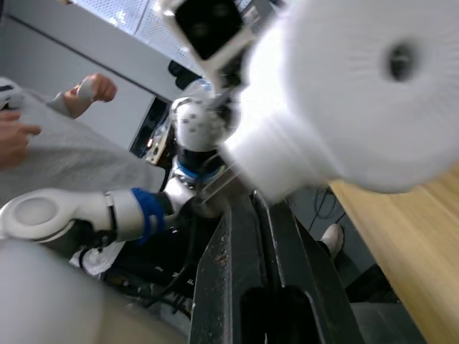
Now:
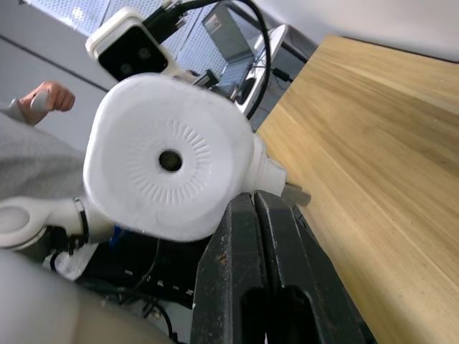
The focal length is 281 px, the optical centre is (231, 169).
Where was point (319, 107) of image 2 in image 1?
hidden
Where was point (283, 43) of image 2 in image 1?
hidden
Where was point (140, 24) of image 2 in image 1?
out of view
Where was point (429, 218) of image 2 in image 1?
out of view
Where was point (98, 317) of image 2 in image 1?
[123, 321]
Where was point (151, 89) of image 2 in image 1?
moved
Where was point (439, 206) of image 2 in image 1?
out of view
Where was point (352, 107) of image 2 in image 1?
hidden
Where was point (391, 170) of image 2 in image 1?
out of view
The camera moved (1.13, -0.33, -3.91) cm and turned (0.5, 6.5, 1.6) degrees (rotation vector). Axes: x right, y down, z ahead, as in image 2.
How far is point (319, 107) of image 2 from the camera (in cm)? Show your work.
In image 1: hidden, so can't triangulate
Depth by eye ≈ 55.9 cm
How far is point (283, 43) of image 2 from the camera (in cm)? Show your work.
In image 1: hidden, so can't triangulate
Depth by eye ≈ 101.7 cm
